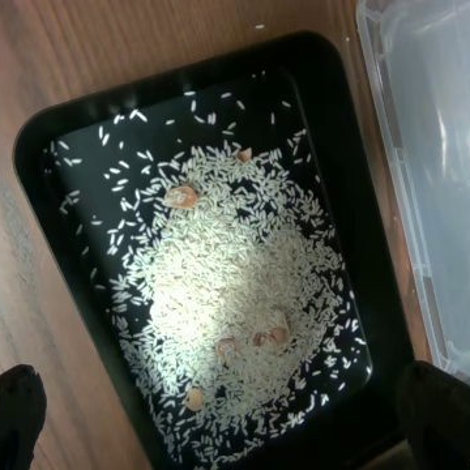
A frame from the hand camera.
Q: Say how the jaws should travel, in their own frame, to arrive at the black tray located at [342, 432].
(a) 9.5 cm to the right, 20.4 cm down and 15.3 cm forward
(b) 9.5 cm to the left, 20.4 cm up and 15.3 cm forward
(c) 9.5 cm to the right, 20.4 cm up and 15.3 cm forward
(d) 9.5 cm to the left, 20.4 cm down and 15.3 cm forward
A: (a)
